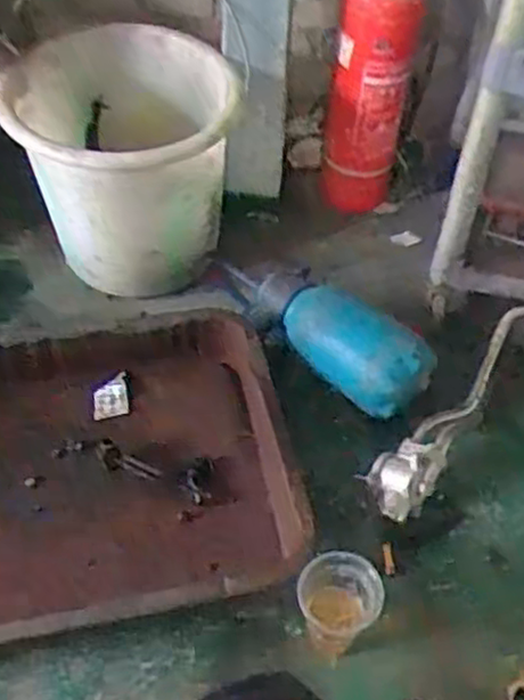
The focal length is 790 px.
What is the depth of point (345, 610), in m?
0.863
